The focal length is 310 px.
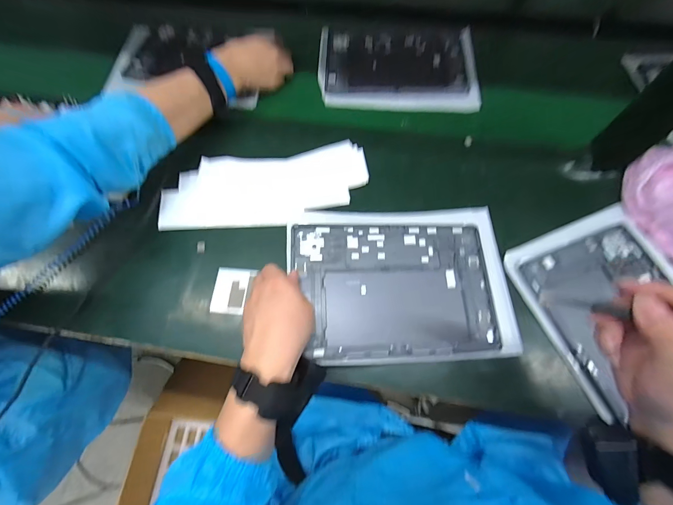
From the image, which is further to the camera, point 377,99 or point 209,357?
point 377,99

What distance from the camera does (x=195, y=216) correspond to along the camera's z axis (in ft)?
1.545

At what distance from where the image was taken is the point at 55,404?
52.1 centimetres

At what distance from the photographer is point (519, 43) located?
1142 mm

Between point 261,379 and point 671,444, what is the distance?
1.073 feet

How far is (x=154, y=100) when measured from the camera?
41.0 centimetres

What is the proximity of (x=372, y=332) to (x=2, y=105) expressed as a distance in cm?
71.6

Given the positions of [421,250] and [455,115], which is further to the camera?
[455,115]

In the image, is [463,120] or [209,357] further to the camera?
[463,120]

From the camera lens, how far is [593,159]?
0.474 meters

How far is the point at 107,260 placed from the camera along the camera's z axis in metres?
0.454

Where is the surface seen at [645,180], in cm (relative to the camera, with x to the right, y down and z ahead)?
(43.1, -10.1, 44.0)

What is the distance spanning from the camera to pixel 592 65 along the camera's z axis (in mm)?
628

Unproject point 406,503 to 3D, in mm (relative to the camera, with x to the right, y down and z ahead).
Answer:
(53, 191, 240)

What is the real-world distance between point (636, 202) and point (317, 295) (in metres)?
0.460

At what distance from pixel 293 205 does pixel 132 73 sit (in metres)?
0.440

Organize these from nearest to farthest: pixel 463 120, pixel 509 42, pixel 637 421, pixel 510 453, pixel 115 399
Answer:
pixel 637 421, pixel 510 453, pixel 463 120, pixel 115 399, pixel 509 42

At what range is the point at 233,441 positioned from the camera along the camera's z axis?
0.267m

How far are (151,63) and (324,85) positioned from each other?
0.343 meters

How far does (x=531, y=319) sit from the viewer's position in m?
0.402

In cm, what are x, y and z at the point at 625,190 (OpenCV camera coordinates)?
(41.7, -8.9, 45.4)

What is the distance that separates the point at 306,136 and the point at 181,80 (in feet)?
0.636

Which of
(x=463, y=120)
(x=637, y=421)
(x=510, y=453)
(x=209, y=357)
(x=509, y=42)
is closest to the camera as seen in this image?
(x=637, y=421)
